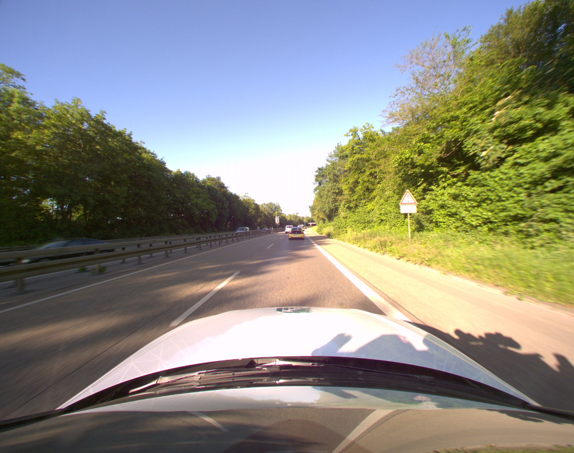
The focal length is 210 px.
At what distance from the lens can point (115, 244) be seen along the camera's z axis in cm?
802

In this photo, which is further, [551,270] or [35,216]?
[35,216]

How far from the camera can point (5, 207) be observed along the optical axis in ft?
56.1

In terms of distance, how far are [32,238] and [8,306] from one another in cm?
2226

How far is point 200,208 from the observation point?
4355cm

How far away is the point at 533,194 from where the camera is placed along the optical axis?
746cm

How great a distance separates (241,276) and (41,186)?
24020 millimetres

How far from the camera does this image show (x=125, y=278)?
21.3 ft

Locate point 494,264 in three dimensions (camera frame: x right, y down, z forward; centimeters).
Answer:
(510, 97, 538)

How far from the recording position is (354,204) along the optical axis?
99.8 ft

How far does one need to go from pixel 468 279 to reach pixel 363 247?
28.3ft

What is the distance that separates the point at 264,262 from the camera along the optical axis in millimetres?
9114

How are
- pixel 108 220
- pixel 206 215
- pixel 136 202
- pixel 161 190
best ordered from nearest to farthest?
pixel 108 220, pixel 136 202, pixel 161 190, pixel 206 215

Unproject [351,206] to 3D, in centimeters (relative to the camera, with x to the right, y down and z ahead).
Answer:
(892, -277, 3169)

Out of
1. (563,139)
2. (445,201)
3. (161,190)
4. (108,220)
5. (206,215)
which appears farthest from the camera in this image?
(206,215)

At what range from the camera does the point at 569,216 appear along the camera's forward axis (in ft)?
20.5

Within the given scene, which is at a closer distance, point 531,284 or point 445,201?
point 531,284

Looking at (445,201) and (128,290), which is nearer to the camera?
(128,290)

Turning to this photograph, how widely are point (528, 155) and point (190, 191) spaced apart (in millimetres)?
46491

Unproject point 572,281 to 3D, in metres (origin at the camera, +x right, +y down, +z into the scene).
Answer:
(5.21, 1.03, 3.98)

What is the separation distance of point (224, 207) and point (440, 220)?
169 ft

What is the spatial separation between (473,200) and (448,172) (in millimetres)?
3277

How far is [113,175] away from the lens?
865 inches
